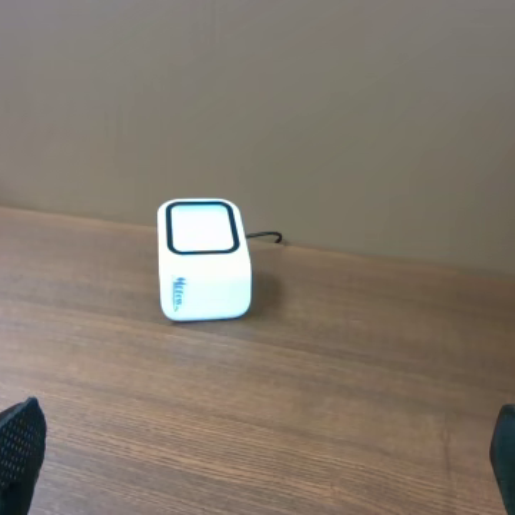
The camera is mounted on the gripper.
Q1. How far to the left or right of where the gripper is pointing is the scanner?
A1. 6.4 centimetres to the left

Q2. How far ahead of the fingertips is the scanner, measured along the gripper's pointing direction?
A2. approximately 33.6 centimetres

